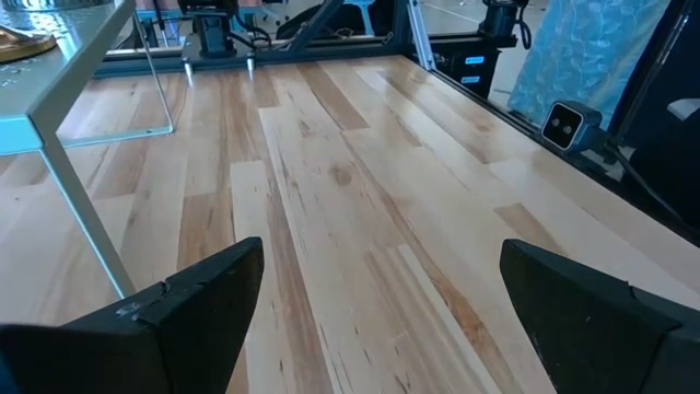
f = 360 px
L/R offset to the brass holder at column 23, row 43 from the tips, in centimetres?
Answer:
left: 16.7 centimetres
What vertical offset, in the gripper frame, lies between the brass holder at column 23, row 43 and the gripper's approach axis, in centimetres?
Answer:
up: 6.8 centimetres
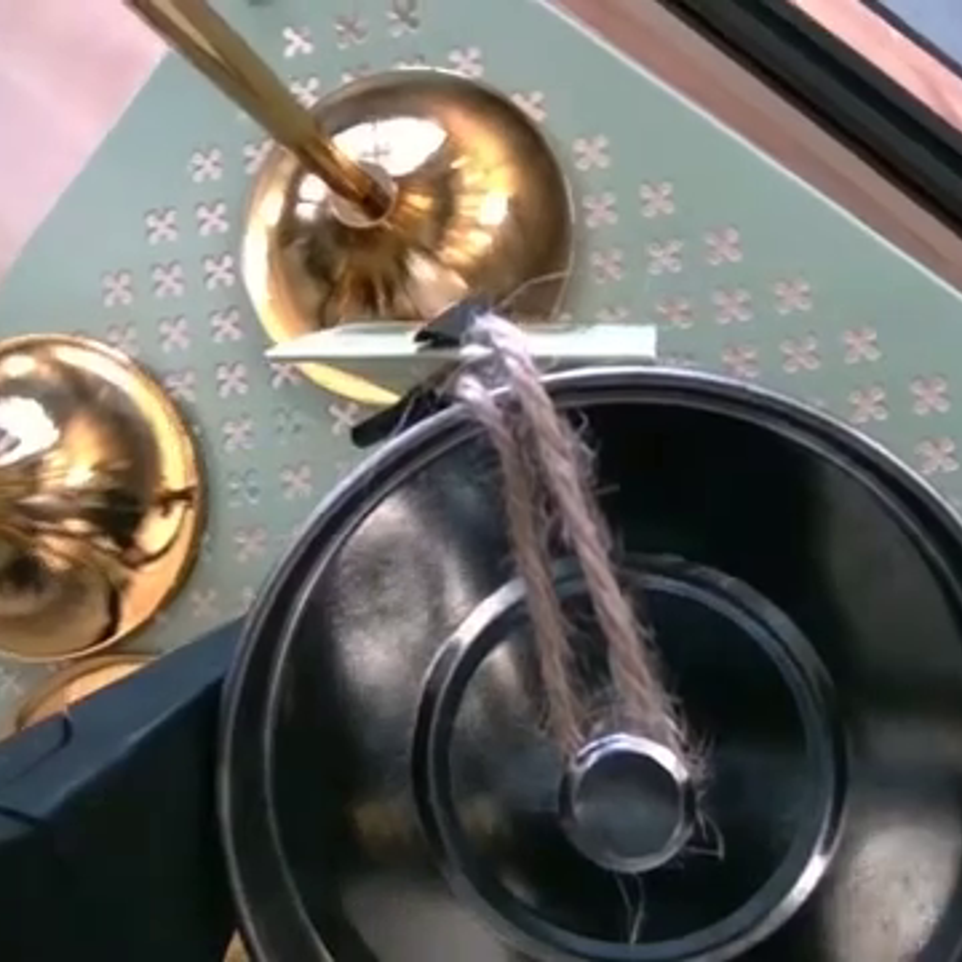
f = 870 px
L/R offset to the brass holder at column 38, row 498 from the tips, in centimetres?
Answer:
left: 10.9 centimetres
